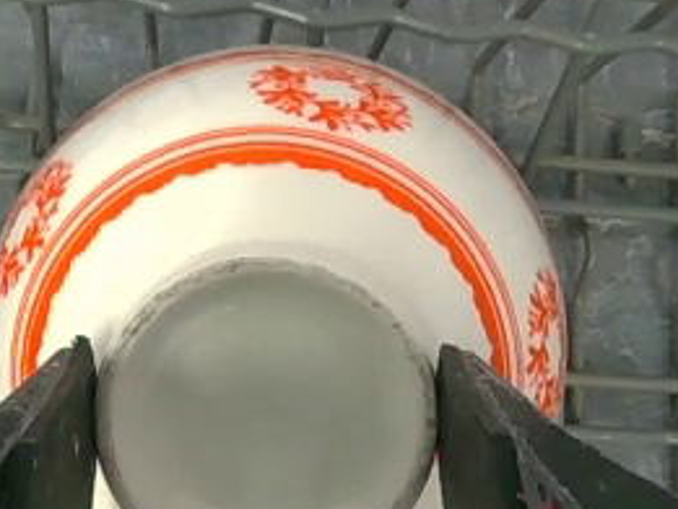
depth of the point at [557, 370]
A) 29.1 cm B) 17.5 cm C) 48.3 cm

B)

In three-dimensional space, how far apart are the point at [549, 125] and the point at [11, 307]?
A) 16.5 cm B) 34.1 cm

A)

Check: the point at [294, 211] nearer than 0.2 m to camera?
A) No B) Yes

B)

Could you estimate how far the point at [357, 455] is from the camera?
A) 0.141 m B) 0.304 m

A)

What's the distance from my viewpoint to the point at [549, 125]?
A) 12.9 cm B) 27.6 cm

B)

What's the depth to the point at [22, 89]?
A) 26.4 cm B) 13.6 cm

A)

